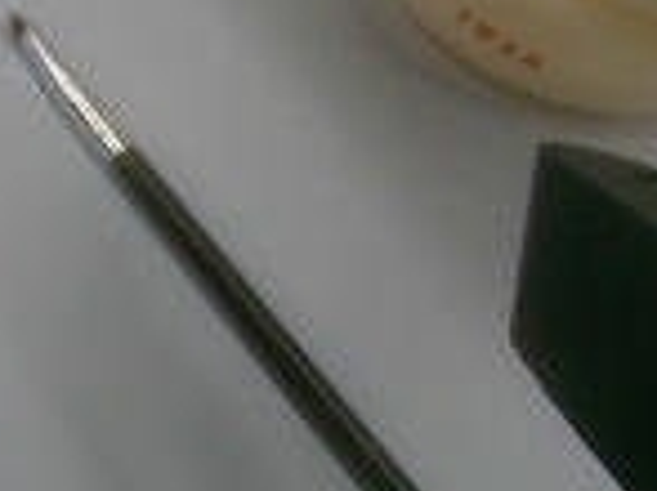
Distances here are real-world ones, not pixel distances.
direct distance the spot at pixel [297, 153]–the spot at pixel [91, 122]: 0.040 m
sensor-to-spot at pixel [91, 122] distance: 0.178 m
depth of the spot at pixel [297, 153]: 0.188 m
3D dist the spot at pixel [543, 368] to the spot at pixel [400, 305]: 0.080 m
